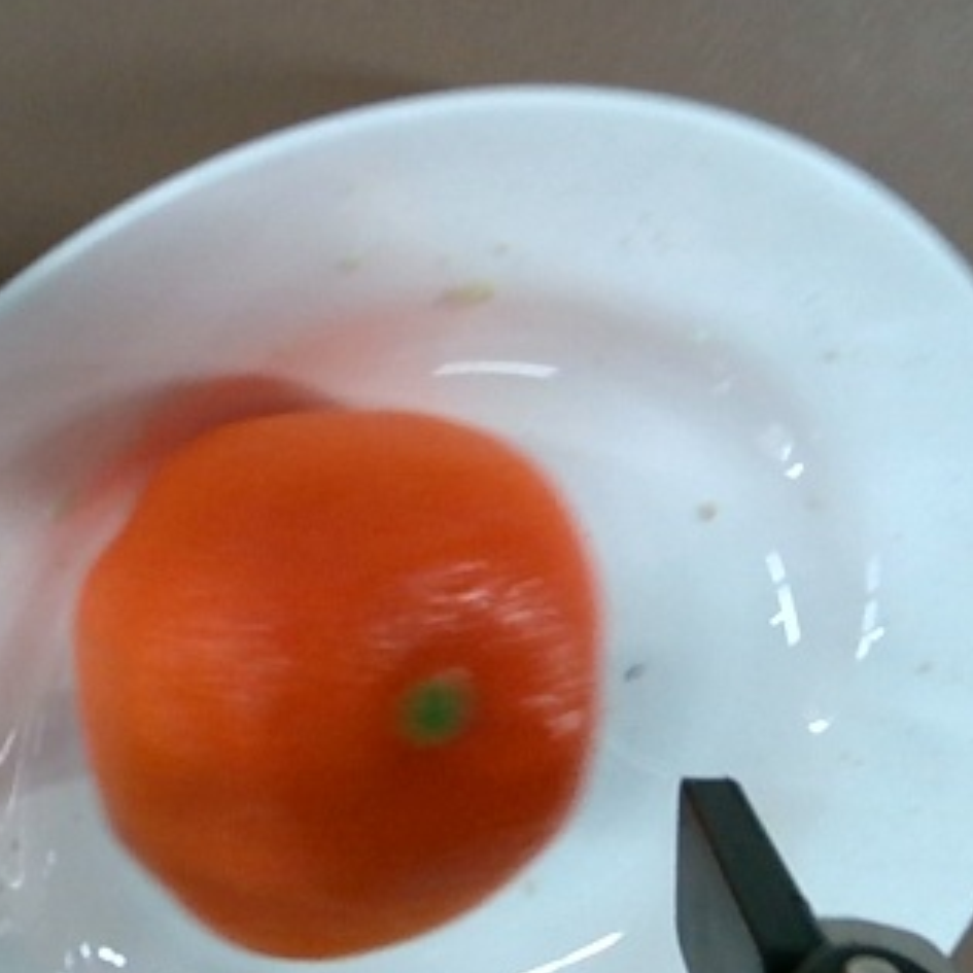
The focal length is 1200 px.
**Question:** How wide does the hand have to open to take the orange?
**Answer:** roughly 68mm

**Question:** Pick the farther one: the orange or the white plate at (783, 409).
**Answer:** the white plate

